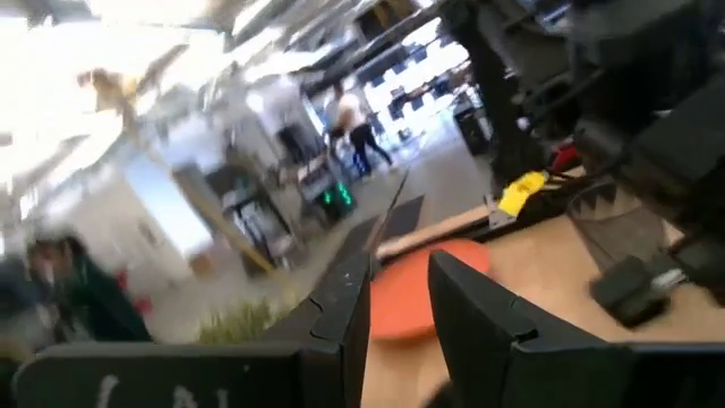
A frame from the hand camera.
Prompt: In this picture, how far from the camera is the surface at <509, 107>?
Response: Approx. 57.8 cm.

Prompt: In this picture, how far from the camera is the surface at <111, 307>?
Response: Approx. 261.4 cm.

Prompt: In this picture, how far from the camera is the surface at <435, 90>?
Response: Approx. 488.1 cm.

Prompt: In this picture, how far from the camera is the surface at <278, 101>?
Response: Approx. 484.0 cm.

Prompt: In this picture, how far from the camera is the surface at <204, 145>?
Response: Approx. 471.1 cm.

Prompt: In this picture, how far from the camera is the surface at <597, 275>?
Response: Approx. 46.1 cm.

